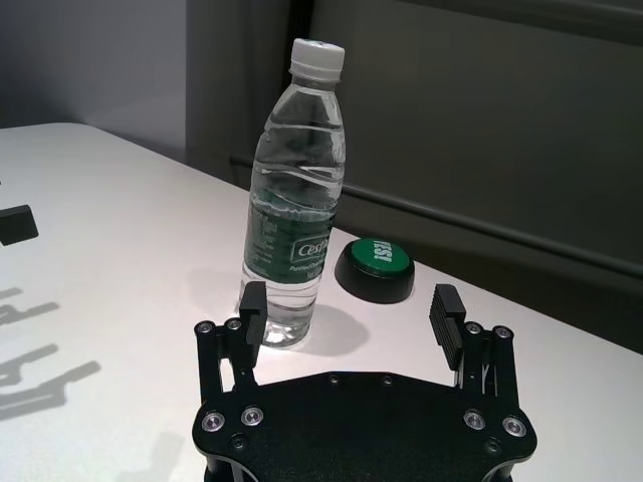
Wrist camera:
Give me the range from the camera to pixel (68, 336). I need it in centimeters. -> Around 29.5 centimeters.
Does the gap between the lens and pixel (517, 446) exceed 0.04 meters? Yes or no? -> Yes
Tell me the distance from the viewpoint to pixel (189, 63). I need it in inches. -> About 22.8 inches.
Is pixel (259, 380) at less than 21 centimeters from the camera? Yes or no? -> No
